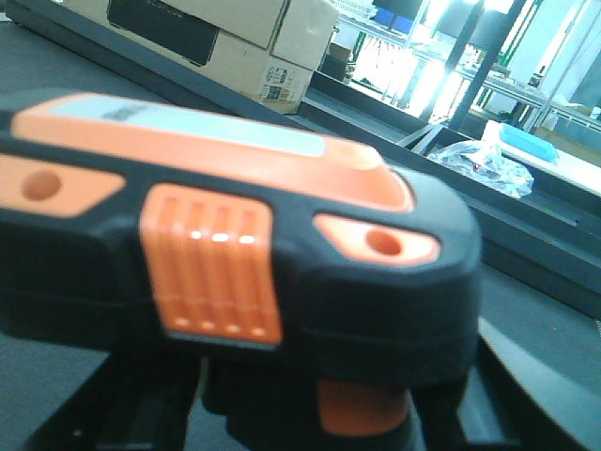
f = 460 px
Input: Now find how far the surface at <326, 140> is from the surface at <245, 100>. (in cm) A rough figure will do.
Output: 77cm
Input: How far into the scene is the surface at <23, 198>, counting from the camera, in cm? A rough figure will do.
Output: 7cm
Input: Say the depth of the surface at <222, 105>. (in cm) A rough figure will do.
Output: 86cm
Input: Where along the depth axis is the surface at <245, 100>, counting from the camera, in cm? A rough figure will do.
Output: 84cm
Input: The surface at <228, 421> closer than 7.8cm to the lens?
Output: no
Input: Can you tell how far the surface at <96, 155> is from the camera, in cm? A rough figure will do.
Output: 7cm
